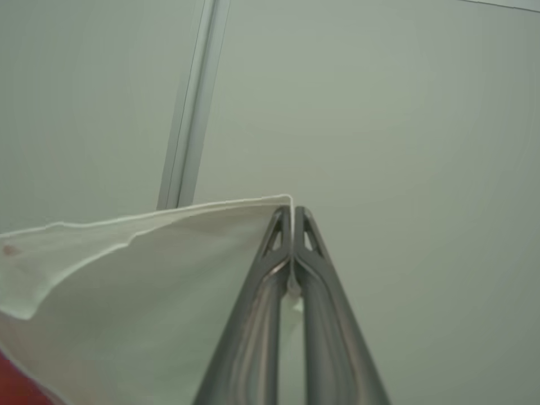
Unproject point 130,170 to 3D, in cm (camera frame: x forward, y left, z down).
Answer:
(59.0, 28.4, -6.6)

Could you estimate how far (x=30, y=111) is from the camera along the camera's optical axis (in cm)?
61.3

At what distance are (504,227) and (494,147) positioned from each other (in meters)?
0.153

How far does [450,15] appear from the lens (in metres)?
0.479

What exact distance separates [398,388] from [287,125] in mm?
556

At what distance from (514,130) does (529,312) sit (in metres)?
0.353

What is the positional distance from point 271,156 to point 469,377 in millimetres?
581

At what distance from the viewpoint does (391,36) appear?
0.497 meters

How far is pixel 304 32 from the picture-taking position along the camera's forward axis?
524mm

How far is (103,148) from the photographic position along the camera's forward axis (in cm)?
59.6

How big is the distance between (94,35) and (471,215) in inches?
33.13

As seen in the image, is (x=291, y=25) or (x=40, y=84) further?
(x=40, y=84)

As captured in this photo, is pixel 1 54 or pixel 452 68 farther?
pixel 1 54

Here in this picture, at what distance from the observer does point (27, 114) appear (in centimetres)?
61.4

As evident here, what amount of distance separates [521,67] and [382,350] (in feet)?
1.987

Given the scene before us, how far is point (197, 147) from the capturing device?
0.566 metres

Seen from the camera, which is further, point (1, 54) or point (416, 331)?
point (1, 54)

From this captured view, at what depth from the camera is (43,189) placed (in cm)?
61.1

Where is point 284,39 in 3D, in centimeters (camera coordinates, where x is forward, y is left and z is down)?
(53.1, -2.8, -31.8)

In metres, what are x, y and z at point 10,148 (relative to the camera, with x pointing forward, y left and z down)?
(0.618, 0.553, -0.116)

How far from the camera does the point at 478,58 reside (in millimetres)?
476
